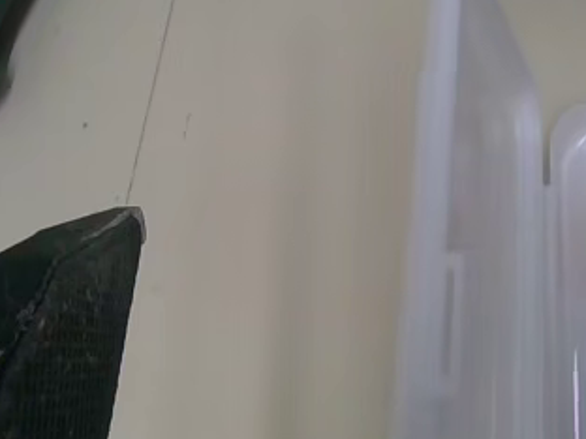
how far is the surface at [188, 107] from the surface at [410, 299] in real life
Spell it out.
twenty-two centimetres

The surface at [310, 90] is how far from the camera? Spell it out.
thirty-one centimetres

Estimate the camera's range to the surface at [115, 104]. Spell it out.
thirty-five centimetres

